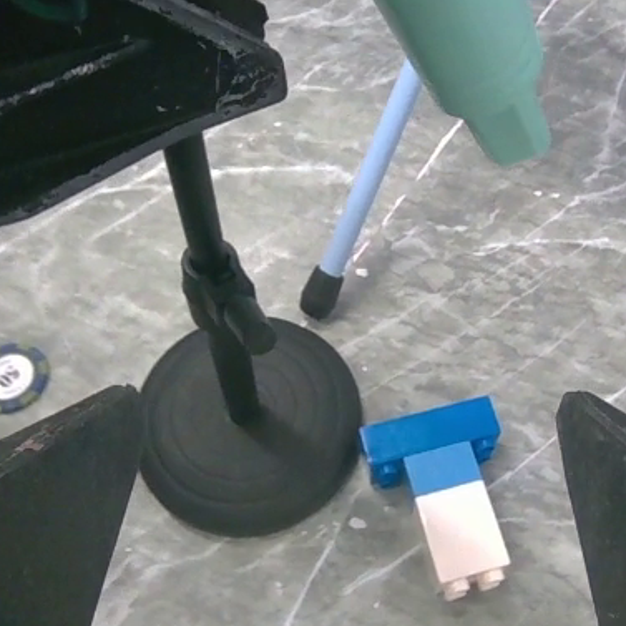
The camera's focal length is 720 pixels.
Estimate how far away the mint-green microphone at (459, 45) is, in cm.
17.0
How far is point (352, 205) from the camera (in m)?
0.37
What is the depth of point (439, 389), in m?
0.38
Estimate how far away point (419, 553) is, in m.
0.34
